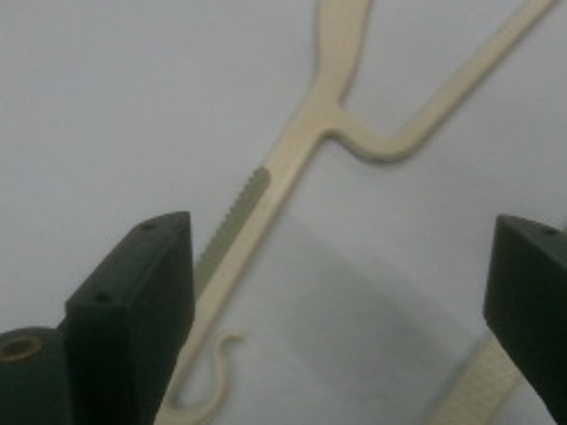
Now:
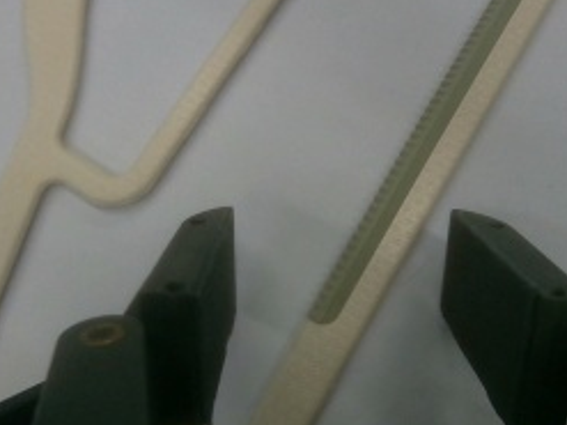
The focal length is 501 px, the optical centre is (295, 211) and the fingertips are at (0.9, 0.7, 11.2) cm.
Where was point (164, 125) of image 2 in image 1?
[425, 106]
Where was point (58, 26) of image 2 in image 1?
[345, 20]
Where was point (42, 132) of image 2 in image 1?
[325, 94]
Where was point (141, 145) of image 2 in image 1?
[403, 119]
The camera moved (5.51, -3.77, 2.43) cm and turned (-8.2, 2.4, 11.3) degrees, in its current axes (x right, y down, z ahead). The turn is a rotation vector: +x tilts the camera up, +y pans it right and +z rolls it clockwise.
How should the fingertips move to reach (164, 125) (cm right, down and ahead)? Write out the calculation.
Same point in image 1: (425, 106)
Lens distortion: small
Without the rotation = (425, 106) rotated by (8.2, -2.4, -11.3) degrees = (377, 7)
Parallax in x = 377 - 164 = 213 px
Pixels from centre = 377 - 295 = 82 px
Depth = (focal length * move right - pixels from centre * move ahead) / parallax = (501 * 5.51 - 82 * 2.43) / 213 = (2760.51 - 199.26) / 213 = 2561.25 / 213 = 12.0 cm
Right of the camera = (x - centre x) * depth / focal length = (164 - 295) * 12.0 / 501 = -3.1 cm
Down from the camera = (y - centre y) * depth / focal length = (125 - 211) * 12.0 / 501 = -2.1 cm
Offset = (right, down, depth) - fingertips = (-3.1, -2.1, 12.0) - (0.9, 0.7, 11.2) = (-4.0, -2.8, 0.8) cm
Between the fingers? no
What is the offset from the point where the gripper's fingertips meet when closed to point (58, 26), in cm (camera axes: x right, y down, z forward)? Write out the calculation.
Same point in image 1: (345, 20)
Lens distortion: small
Without the rotation = (345, 20) rotated by (8.2, -2.4, -11.3) degrees = (278, -71)
Parallax in x = 278 - 58 = 220 px
Pixels from centre = 278 - 295 = -17 px
Depth = (focal length * move right - pixels from centre * move ahead) / parallax = (501 * 5.51 - (-17) * 2.43) / 220 = (2760.51 - (-41.31)) / 220 = 2801.82 / 220 = 12.7 cm
Right of the camera = (x - centre x) * depth / focal length = (58 - 295) * 12.7 / 501 = -6.0 cm
Down from the camera = (y - centre y) * depth / focal length = (26 - 211) * 12.7 / 501 = -4.7 cm
Offset = (right, down, depth) - fingertips = (-6.0, -4.7, 12.7) - (0.9, 0.7, 11.2) = (-6.9, -5.4, 1.5) cm
Between the fingers? no
